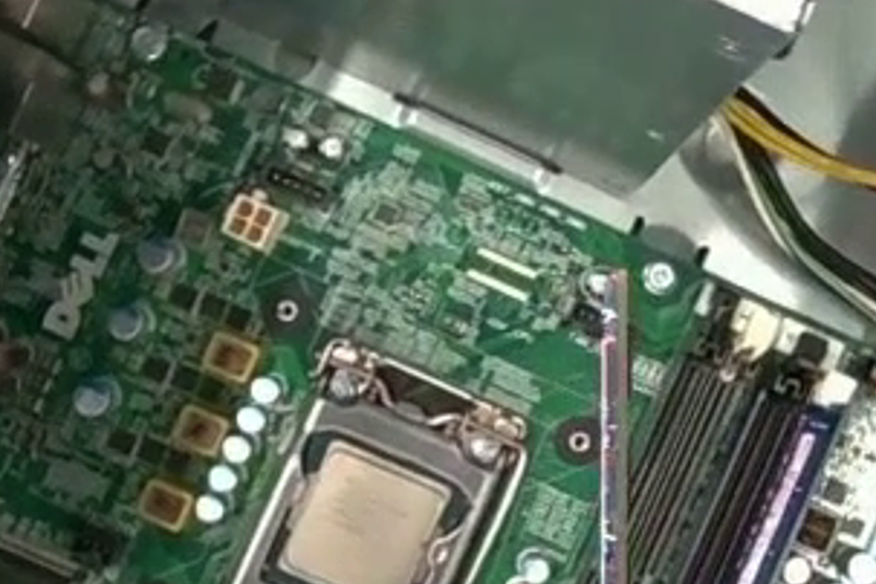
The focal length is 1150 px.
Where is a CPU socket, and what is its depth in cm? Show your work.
Pixel: (400, 475)
Opposite edges: (278, 483), (479, 563)
Apparent size = √((479 − 278)² + (563 − 483)²) = 216 px
Real size ≈ 5.0 cm
Depth = focal length × real size / apparent size = 1150 × 5.0 / 216 = 26.6 cm
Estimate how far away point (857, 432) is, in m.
0.277
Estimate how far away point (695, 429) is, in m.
0.271
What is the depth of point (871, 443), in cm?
27.7
